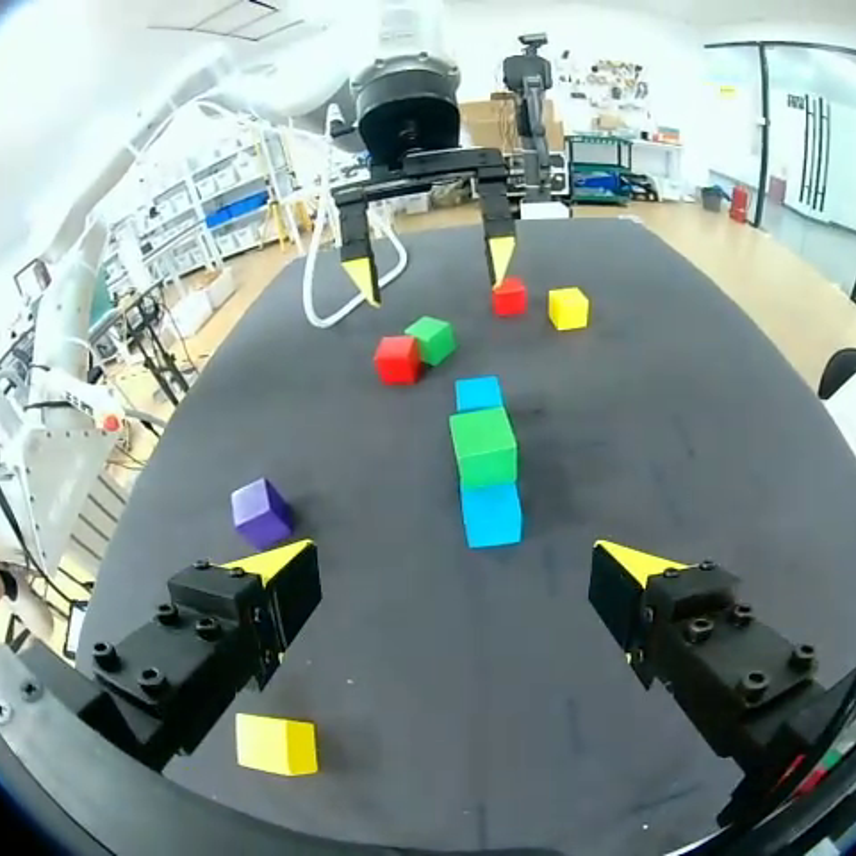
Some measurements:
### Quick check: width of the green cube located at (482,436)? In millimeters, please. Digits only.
29

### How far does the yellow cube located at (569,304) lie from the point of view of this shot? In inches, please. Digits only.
13.1

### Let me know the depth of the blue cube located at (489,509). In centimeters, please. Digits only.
19.1

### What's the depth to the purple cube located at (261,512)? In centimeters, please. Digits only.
20.0

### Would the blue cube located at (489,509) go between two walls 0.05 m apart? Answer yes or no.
yes

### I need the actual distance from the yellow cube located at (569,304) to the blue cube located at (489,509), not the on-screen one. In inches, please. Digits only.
8.9

